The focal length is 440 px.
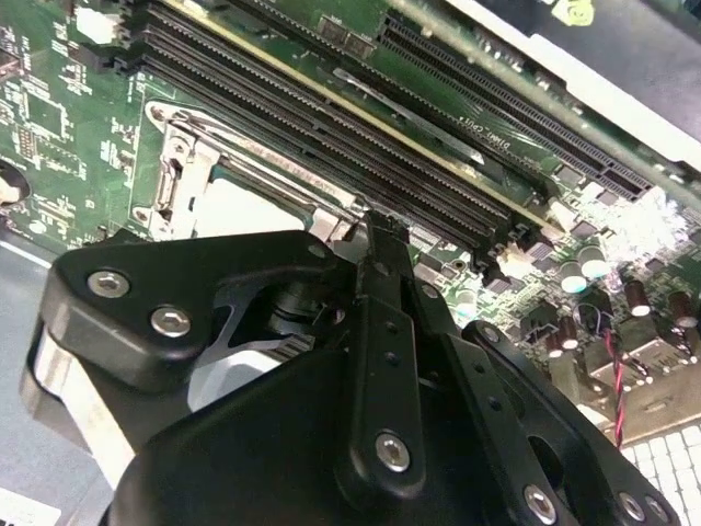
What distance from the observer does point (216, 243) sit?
9.4 cm

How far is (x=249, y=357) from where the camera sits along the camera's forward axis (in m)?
0.243

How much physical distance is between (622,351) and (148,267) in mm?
168

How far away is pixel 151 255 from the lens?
0.080 m

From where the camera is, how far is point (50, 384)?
0.238 feet

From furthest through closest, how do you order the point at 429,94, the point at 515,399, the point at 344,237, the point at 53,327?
the point at 344,237
the point at 429,94
the point at 515,399
the point at 53,327

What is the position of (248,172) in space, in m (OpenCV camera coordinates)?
(-0.037, -0.033, 0.160)

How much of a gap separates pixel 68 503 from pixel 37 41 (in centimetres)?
17.7

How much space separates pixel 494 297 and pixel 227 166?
0.384ft

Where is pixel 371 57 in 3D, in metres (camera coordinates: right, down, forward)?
(0.007, -0.060, 0.127)

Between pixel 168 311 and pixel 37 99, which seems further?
pixel 37 99

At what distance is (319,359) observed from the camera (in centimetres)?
8.2

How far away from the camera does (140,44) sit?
5.29 inches

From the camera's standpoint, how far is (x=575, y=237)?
15.0cm

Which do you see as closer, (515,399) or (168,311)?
(168,311)

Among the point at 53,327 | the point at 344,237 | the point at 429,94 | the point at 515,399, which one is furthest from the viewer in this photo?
the point at 344,237

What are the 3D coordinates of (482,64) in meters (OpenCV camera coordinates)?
(0.017, -0.026, 0.056)

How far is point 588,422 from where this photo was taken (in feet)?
0.315

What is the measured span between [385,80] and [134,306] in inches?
3.85

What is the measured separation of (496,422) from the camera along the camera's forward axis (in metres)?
0.077

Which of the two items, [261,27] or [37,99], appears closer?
[261,27]

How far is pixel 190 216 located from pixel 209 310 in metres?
0.114
